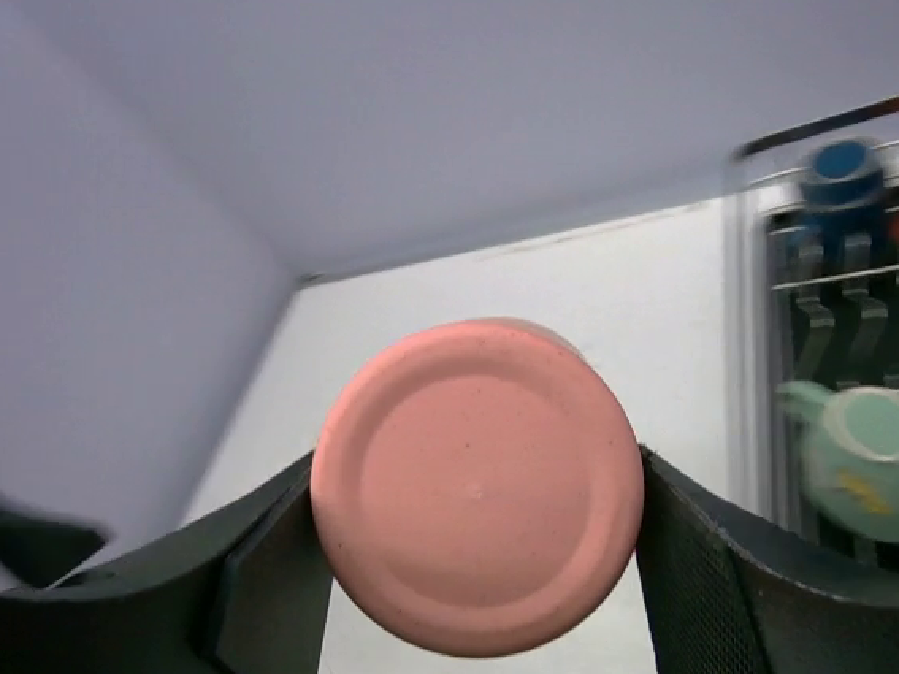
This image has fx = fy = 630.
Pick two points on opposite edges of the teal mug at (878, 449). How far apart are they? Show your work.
Physical size ≈ 8.5 cm
Endpoints: (871, 538), (883, 389)
Apparent size = √((883 - 871)² + (538 - 389)²) = 149 px
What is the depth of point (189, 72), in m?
0.743
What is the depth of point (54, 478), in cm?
74.6
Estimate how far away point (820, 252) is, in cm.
47.5
